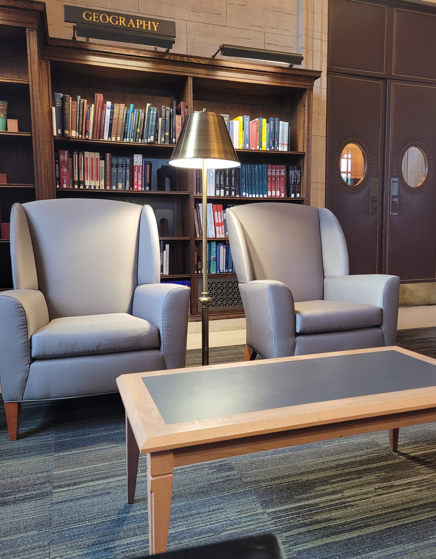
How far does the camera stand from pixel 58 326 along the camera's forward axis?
1.79 m

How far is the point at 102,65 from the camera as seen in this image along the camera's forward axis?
3.15m

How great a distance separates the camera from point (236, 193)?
3.73 m

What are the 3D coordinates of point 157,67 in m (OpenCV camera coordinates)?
(-0.46, -1.61, 3.29)

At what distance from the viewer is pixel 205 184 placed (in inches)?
87.4

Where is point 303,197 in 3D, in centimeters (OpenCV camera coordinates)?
(75, -72, 382)

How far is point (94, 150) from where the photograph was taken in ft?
11.4

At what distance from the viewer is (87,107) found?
10.6ft

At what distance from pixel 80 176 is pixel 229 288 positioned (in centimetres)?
150

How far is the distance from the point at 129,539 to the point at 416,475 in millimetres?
918

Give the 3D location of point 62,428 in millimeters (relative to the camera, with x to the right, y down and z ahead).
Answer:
(-646, 618, 1806)

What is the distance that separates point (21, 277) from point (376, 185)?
3.78 m

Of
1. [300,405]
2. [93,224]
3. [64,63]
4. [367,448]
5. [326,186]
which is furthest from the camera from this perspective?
[326,186]

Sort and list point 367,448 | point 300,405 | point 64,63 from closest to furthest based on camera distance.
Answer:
point 300,405 < point 367,448 < point 64,63

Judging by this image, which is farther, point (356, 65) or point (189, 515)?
point (356, 65)

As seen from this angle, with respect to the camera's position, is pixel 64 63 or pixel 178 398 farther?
pixel 64 63

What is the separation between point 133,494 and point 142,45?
3.45m

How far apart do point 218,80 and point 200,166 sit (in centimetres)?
157

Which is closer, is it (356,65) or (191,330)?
(191,330)

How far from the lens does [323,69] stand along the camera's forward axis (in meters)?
4.15

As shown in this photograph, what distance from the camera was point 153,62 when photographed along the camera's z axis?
10.7ft

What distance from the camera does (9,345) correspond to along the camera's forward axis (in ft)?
5.42

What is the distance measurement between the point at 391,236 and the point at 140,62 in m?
3.09
